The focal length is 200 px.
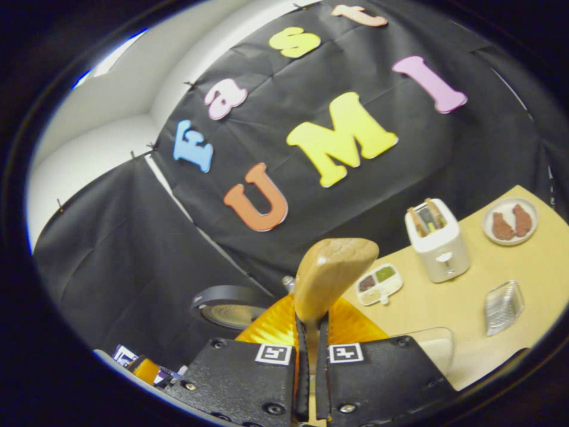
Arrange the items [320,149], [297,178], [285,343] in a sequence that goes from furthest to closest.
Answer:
[297,178]
[320,149]
[285,343]

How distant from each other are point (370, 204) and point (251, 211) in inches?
21.73

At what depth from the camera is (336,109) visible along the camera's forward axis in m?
0.61

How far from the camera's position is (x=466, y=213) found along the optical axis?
19.92 inches

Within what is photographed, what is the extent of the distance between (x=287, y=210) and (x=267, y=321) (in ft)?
2.52

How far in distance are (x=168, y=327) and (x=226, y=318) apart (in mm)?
1104

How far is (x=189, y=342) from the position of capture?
96.3 cm

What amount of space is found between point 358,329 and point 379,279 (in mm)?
596

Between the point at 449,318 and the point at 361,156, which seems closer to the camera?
the point at 449,318

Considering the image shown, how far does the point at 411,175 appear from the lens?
0.57 metres

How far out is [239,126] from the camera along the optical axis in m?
0.79

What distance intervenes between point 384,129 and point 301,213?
0.53m

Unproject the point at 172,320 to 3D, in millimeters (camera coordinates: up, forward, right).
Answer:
(-828, 955, -825)

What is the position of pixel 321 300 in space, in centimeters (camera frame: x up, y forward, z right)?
(-5.0, 8.7, 1.8)

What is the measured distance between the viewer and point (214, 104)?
0.78m

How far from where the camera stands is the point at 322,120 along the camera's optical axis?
65.3 centimetres

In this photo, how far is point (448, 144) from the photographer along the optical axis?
0.45 m

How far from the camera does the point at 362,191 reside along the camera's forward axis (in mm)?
688

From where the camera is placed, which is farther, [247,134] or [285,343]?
[247,134]

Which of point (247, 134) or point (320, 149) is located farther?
point (247, 134)

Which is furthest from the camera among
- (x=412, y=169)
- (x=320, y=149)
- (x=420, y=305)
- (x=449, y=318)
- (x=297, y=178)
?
(x=297, y=178)

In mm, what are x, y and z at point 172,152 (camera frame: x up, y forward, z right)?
(417, 952, -693)

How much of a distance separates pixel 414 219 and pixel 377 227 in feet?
0.84
